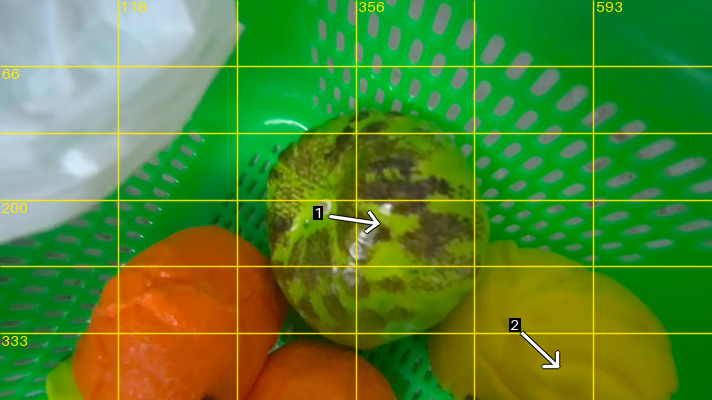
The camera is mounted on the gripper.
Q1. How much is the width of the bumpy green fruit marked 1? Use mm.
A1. It's about 66 mm across.

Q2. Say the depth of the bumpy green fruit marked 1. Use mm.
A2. About 80 mm from the camera.

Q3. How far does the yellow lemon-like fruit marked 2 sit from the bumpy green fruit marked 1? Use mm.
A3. Around 63 mm.

